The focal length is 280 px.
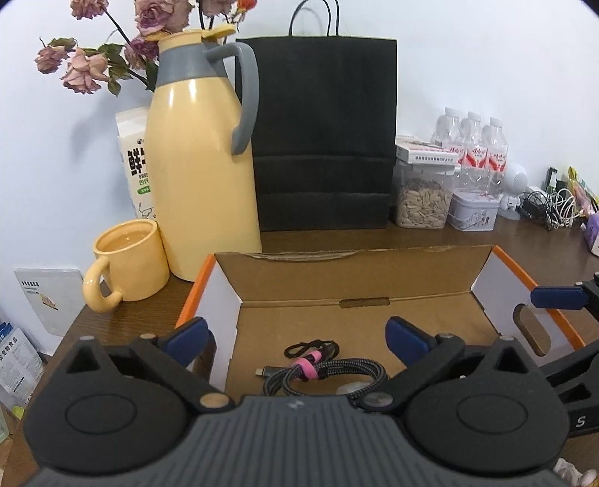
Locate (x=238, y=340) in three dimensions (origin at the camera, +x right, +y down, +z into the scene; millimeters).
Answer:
(-58, 90, 265)

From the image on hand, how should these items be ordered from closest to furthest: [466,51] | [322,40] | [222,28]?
1. [222,28]
2. [322,40]
3. [466,51]

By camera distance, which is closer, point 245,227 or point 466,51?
point 245,227

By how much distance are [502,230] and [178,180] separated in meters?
0.59

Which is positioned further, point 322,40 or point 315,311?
point 322,40

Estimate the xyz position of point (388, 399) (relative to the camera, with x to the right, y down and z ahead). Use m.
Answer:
(0.023, 0.037, 0.060)

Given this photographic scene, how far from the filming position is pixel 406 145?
411mm

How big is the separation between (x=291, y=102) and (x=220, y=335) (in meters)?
0.34

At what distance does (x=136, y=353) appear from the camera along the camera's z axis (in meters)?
0.08

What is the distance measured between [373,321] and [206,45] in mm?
358

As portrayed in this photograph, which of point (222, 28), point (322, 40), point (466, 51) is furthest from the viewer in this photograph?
point (466, 51)

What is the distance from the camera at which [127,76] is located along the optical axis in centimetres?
30.5

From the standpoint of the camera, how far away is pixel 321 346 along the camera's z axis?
0.777 feet

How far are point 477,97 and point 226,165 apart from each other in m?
0.56

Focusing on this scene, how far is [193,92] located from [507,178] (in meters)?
0.65

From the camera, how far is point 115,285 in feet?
0.97

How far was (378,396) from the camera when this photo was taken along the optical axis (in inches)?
2.42

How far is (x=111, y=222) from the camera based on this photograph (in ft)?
1.92

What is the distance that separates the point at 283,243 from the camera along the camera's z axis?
17.52 inches

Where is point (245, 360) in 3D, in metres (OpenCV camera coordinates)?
(-0.049, 0.103, 0.243)

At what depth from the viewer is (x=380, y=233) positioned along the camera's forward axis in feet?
1.53

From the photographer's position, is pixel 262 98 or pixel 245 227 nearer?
pixel 245 227

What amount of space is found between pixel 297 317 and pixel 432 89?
517mm
